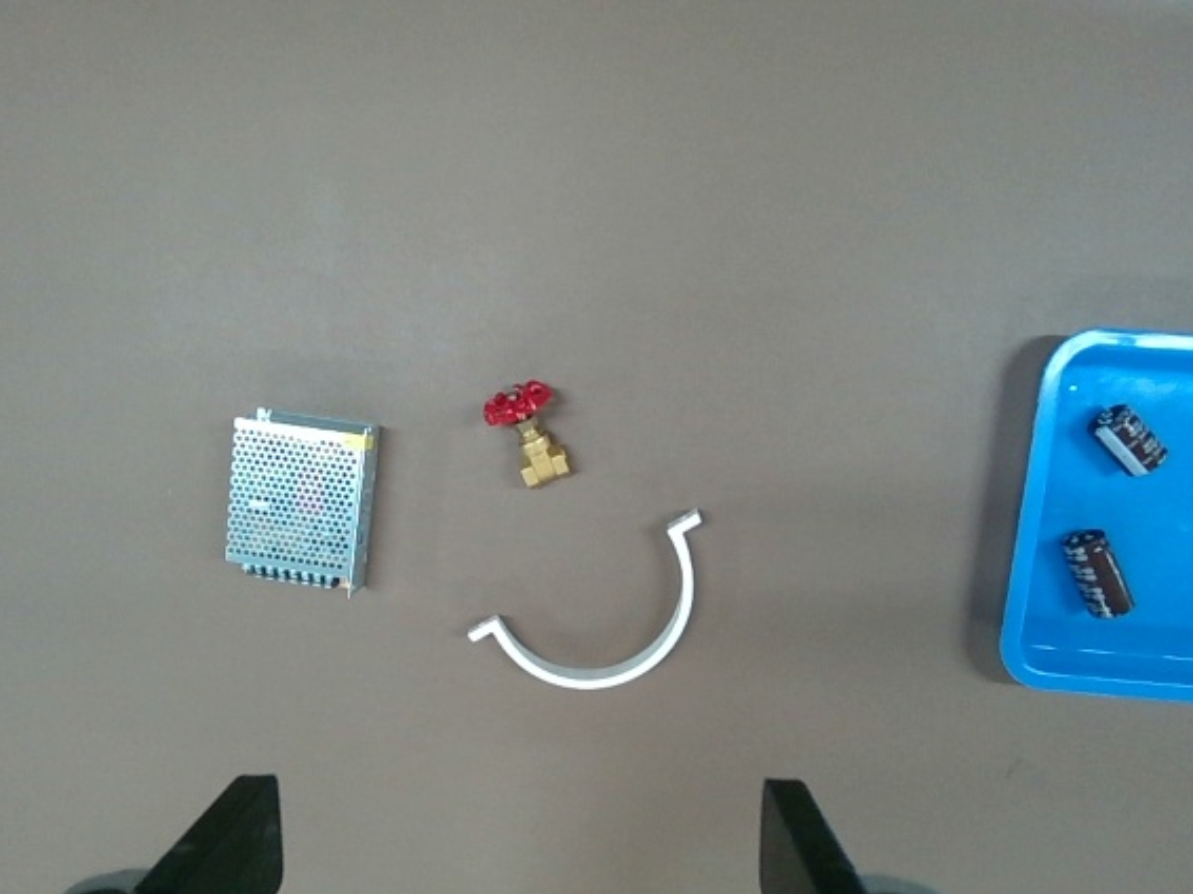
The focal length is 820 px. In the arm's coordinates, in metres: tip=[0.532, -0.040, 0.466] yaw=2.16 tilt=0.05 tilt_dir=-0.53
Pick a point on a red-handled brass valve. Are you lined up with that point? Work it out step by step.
Red-handled brass valve: pixel (515, 405)
Where the gripper would land: (588, 527)
Gap right in the picture ≈ -0.050 m
Gap up in the picture ≈ 0.093 m
Picture right, in the arm's axes = (cos(yaw), sin(yaw)) = (cos(2.16), sin(2.16)) = (-0.556, 0.831)
Picture up, in the arm's axes = (-sin(yaw), cos(yaw)) = (-0.831, -0.556)
Move = gap right * picture right + gap up * picture up = -0.050 * (-0.556, 0.831) + 0.093 * (-0.831, -0.556) = (-0.049, -0.093) m
Goal = tip + move = (0.532, -0.040) + (-0.049, -0.093) = (0.483, -0.133) m
Distance to move = sqrt((-0.049)^2 + (-0.093)^2) = 0.105 m
Lined up (within 0.02 m)? 0.105 >= 0.02, so no
